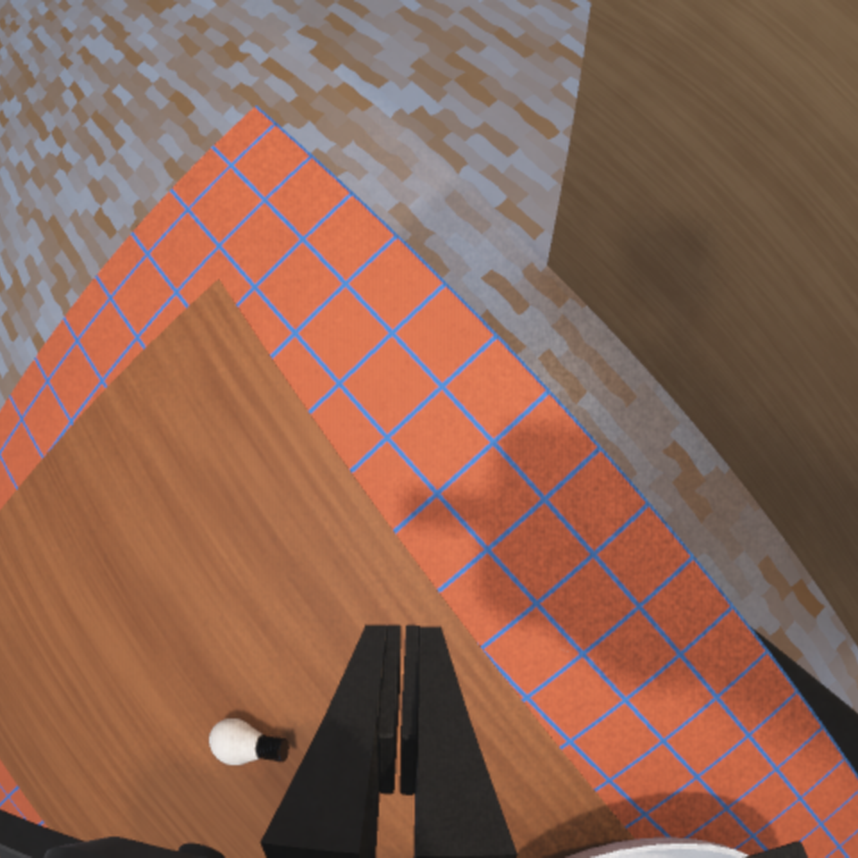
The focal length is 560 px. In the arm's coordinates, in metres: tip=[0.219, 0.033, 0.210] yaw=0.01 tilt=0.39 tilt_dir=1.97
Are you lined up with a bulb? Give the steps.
Bulb: at (245, 744)
Going straight down, the gripper lands at: (461, 540)
Offset right in the picture ≈ -0.089 m
Offset up in the picture ≈ -0.099 m
Picture right, in the arm's axes = (cos(yaw), sin(yaw)) = (cos(0.01), sin(0.01)) = (1.000, 0.010)
Picture up, in the arm's axes = (-sin(yaw), cos(yaw)) = (-0.010, 1.000)
Move = offset right · picture right + offset up · picture up = -0.089 · (1.000, 0.010) + (-0.099) · (-0.010, 1.000) = (-0.088, -0.100) m
New position = tip + move = (0.219, 0.033) + (-0.088, -0.100) = (0.131, -0.067) m
Length of the move = √((-0.088)² + (-0.100)²) = 0.133 m
Lined up (within 0.02 m)? 0.133 ≥ 0.02, so no
